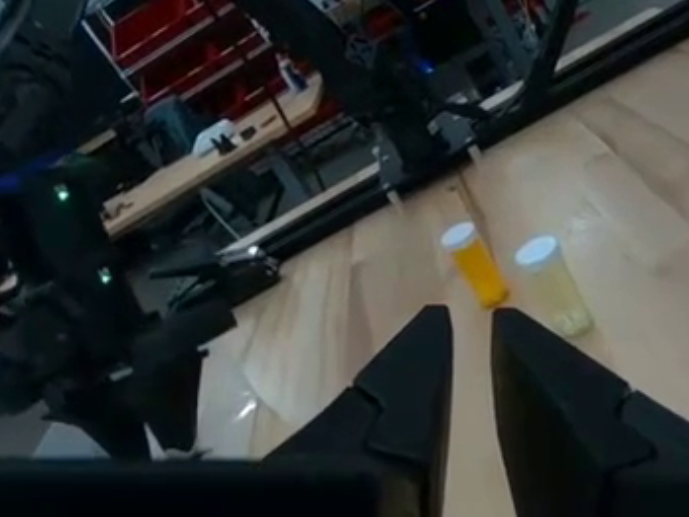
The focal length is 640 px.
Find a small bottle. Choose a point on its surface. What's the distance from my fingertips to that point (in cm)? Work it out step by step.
Where the fingertips would meet: pixel (482, 342), depth ≈ 11.0 cm
Small bottle: pixel (539, 257), depth ≈ 37.4 cm
Ahead = object depth - fingertip depth = 37.4 - 11.0 = 26.4 cm
Right of the fingertips ≈ 5.8 cm
Down from the fingertips ≈ -0.4 cm
Distance = √(ahead² + right² + down²) = √(26.4² + 5.8² + (-0.4)²) = 27.0 cm
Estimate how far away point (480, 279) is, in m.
0.464
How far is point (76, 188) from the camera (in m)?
0.407
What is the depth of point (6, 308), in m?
0.377
